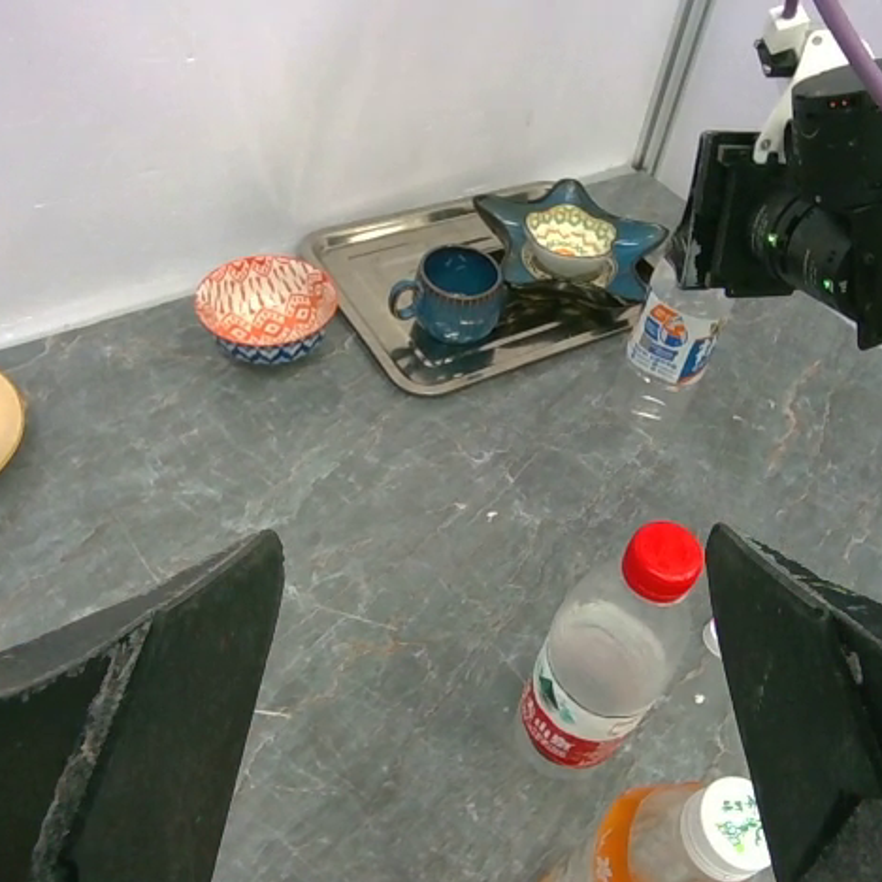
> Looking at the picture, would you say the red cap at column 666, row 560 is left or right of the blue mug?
Right
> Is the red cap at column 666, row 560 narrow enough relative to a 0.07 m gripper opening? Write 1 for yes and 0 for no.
1
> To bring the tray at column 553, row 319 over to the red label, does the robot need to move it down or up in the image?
Down
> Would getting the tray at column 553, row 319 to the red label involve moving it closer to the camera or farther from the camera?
Closer
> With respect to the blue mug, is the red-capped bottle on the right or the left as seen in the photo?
Right
